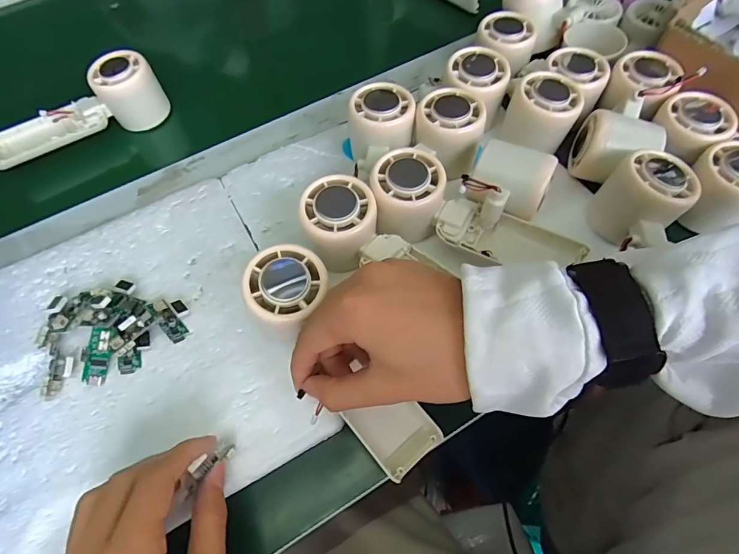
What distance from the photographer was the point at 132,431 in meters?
0.29

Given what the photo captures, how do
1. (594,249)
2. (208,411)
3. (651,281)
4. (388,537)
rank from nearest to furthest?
1. (651,281)
2. (208,411)
3. (594,249)
4. (388,537)

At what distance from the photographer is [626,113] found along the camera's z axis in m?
0.36

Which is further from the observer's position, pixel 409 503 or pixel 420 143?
pixel 409 503

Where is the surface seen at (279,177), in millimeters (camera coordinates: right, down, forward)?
(-80, -89, 388)

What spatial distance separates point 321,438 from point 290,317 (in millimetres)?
86

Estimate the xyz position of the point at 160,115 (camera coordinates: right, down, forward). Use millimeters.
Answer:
(-214, -165, 444)

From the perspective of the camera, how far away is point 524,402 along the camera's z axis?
8.67 inches

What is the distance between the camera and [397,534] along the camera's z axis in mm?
387

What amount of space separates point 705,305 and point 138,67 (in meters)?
0.47

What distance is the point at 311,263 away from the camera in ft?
0.94

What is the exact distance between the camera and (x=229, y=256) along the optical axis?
1.155ft

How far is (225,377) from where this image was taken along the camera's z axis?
305 mm

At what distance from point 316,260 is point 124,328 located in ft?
0.49

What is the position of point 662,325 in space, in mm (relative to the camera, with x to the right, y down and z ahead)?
(128, 21, 190)

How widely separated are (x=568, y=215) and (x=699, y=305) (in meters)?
0.18

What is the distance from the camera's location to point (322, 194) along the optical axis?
12.18 inches

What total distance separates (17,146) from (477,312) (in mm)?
463

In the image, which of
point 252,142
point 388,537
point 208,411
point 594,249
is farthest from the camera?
point 252,142

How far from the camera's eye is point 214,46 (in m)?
0.75

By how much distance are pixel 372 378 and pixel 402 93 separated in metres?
0.24

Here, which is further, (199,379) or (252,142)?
(252,142)

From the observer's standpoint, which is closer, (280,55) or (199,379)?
(199,379)
